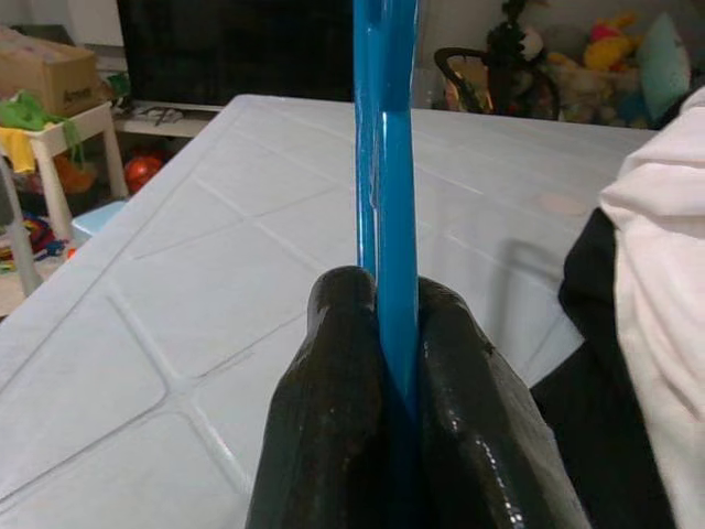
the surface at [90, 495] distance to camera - 15 cm.
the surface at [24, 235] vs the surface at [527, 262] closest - The surface at [527, 262].
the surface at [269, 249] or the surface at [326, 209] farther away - The surface at [326, 209].
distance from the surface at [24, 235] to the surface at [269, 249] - 58 cm.
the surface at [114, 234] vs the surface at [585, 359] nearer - The surface at [585, 359].
